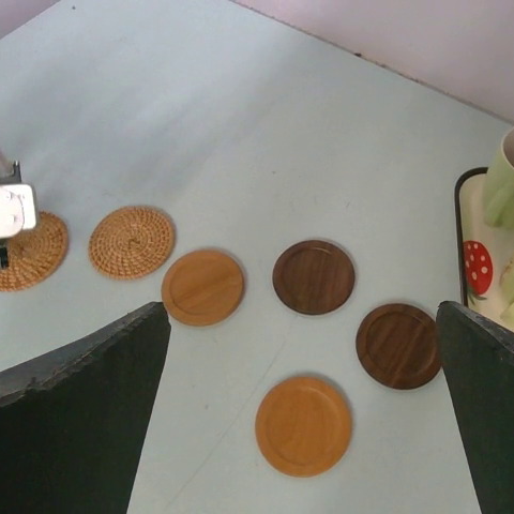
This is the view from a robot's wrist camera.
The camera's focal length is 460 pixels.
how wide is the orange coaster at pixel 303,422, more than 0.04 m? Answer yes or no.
yes
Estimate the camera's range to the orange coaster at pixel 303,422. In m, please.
0.434
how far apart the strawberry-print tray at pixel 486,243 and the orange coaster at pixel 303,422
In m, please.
0.286
